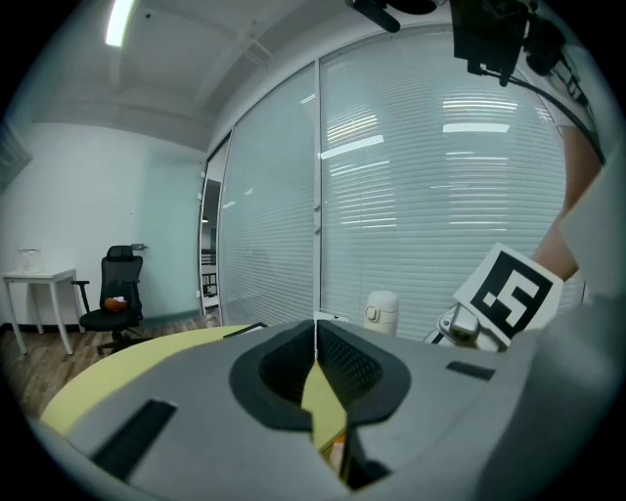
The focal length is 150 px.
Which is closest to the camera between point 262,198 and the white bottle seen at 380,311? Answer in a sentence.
Of the two, point 262,198 and the white bottle seen at 380,311, the one nearest the camera is the white bottle seen at 380,311.
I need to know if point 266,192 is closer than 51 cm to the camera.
No
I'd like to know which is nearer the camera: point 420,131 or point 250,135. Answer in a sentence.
From the camera's viewpoint, the closer of point 420,131 and point 250,135 is point 420,131.
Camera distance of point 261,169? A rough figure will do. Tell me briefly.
Point 261,169 has a depth from the camera of 83 cm.
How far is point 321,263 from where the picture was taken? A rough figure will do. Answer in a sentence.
From the viewpoint of this photo, point 321,263 is 57 cm away.
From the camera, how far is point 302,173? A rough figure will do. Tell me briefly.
The distance between the lens and point 302,173 is 63 cm.
